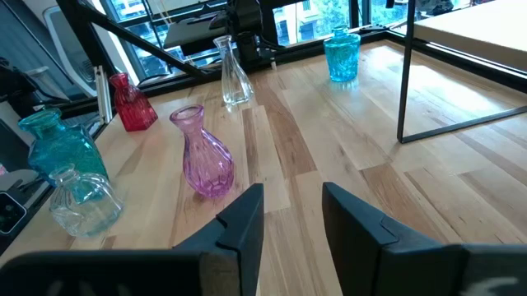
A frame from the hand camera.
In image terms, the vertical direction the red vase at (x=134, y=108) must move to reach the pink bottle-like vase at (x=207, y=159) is down.
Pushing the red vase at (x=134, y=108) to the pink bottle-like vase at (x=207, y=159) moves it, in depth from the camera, closer
